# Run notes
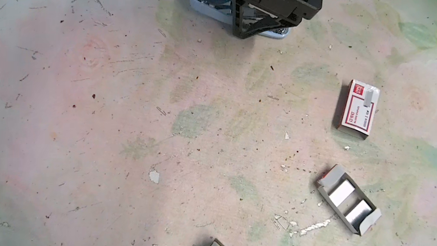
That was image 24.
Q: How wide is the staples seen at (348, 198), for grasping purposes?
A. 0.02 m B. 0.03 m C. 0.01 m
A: B. 0.03 m
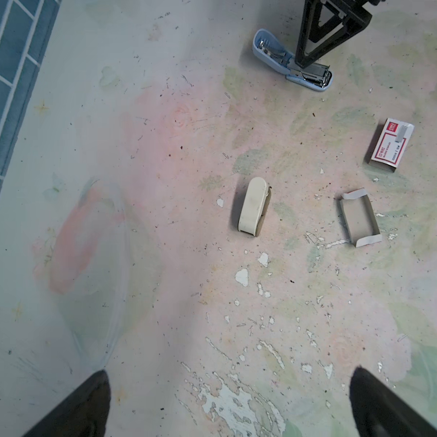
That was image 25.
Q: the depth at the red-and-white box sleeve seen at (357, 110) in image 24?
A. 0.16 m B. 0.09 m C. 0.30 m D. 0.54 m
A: C. 0.30 m
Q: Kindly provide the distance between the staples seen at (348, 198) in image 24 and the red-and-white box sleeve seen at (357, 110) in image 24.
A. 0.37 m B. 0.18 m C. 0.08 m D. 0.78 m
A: C. 0.08 m
